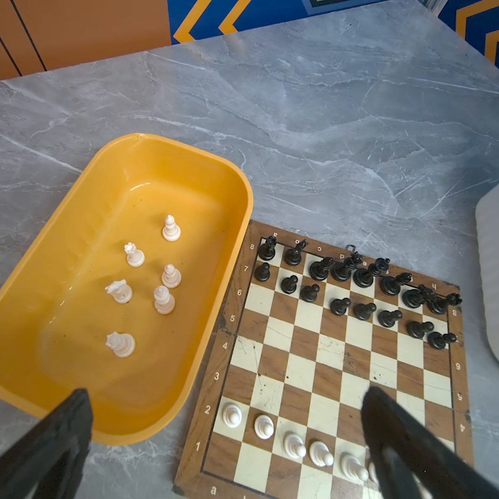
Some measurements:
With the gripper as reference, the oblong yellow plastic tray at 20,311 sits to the left.
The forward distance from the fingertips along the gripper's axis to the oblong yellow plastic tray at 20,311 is 127 mm.
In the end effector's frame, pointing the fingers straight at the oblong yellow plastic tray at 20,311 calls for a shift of 171 mm left and 64 mm down.
